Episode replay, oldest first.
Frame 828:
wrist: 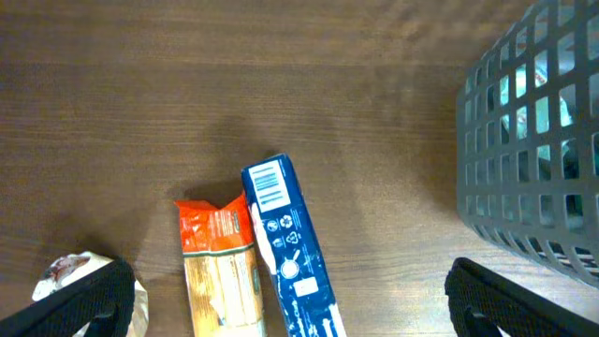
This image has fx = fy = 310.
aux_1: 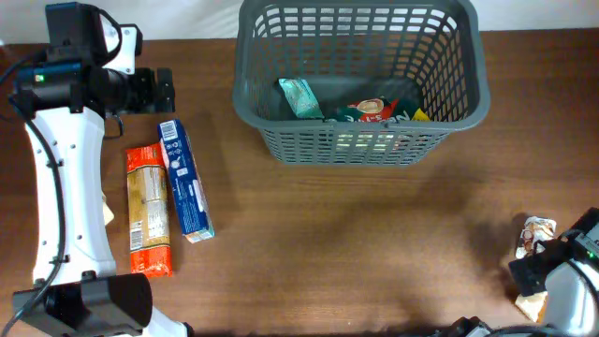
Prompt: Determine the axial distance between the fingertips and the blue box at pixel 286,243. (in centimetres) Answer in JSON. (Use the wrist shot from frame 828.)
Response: {"result_cm": 16.5}

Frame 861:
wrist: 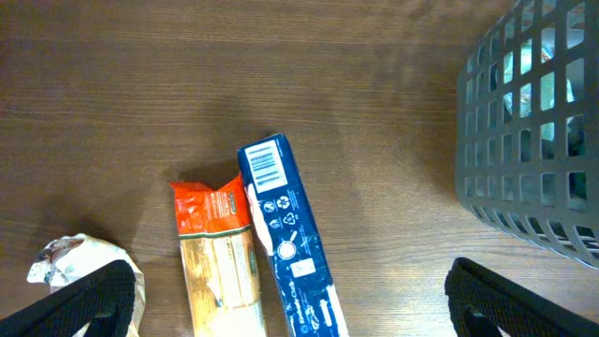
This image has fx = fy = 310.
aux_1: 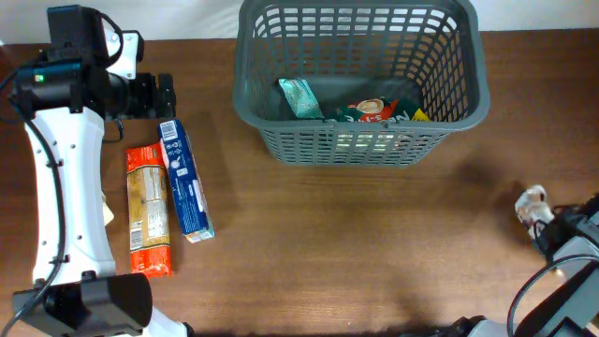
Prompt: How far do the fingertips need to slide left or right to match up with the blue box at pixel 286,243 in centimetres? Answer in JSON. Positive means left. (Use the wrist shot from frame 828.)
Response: {"left_cm": 1.4}

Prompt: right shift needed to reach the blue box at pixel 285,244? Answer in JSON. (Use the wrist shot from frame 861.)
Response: {"result": false}

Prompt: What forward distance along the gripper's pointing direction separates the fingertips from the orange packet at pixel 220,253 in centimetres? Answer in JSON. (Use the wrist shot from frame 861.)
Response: {"result_cm": 18.1}

